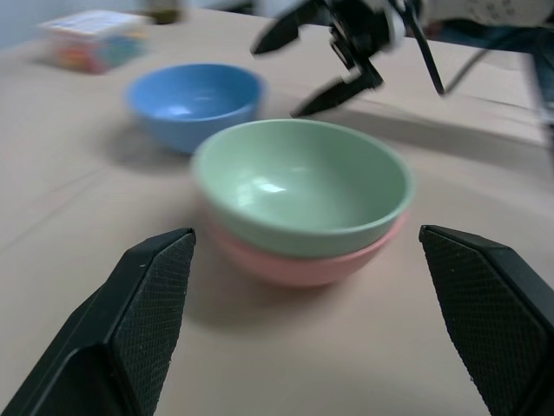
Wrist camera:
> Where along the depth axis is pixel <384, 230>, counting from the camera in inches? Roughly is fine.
8
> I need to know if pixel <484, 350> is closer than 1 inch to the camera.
no
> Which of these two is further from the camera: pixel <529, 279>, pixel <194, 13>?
pixel <194, 13>
